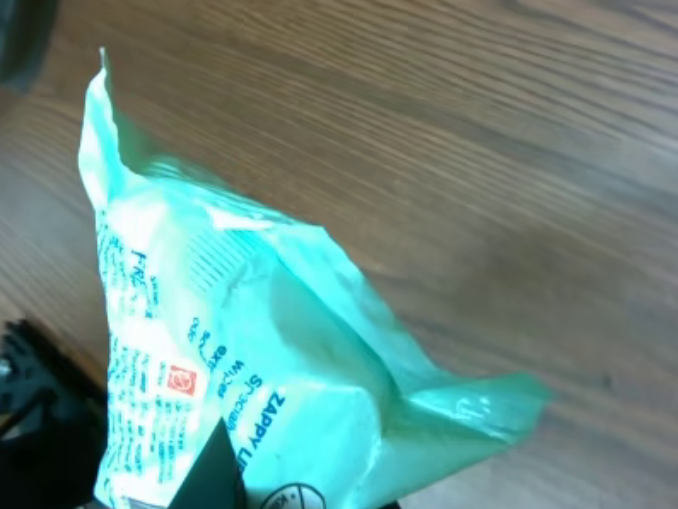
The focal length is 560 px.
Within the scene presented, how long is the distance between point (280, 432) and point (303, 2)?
1.061ft

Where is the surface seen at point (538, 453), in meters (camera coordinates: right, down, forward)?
(0.100, 0.101, 0.292)

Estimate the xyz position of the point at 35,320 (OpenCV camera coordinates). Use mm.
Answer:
(-277, 60, 483)

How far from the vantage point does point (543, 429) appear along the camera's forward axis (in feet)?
0.953

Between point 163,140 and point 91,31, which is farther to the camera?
point 91,31

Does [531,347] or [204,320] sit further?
[531,347]

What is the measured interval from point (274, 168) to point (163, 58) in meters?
0.131

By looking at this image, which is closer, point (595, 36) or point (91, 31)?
point (595, 36)

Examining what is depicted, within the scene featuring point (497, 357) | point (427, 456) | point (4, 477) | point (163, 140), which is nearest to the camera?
point (427, 456)

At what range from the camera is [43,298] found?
0.475 m

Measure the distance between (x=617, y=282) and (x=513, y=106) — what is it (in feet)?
0.327

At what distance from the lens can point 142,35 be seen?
40.5cm

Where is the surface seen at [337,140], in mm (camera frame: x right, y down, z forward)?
(-2, -69, 335)

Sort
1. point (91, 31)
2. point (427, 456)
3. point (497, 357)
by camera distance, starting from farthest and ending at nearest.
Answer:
point (91, 31) > point (497, 357) > point (427, 456)

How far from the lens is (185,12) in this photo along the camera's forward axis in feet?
1.264

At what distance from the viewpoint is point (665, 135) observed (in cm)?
26.0

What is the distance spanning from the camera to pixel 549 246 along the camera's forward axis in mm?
284

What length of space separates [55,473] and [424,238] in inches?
11.42

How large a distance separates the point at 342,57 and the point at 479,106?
0.089 m

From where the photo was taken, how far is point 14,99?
483mm

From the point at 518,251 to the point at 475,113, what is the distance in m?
0.076

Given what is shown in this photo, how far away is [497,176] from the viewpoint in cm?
29.4

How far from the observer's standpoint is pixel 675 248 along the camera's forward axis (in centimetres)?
26.0
